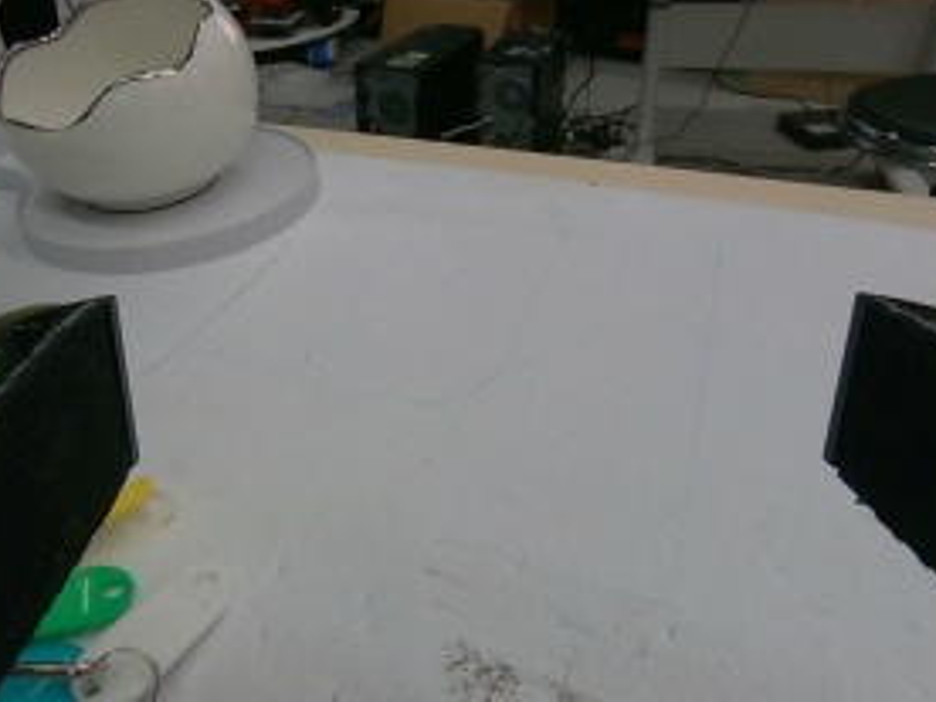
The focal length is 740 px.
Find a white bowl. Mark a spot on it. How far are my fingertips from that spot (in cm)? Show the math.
Where the fingertips would meet: at (457, 337), depth: about 11.2 cm
White bowl: at (123, 96), depth: about 32.9 cm
Forward = object depth - fingertip depth = 32.9 - 11.2 = 21.7 cm
Right of the fingertips: about -13.2 cm
Down from the fingertips: about -9.5 cm
Straight-line distance = sqrt(forward^2 + right^2 + down^2) = sqrt(21.7^2 + (-13.2)^2 + (-9.5)^2) = 27.1 cm
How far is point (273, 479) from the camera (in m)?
0.242
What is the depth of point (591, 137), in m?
2.035
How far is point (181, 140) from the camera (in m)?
0.353
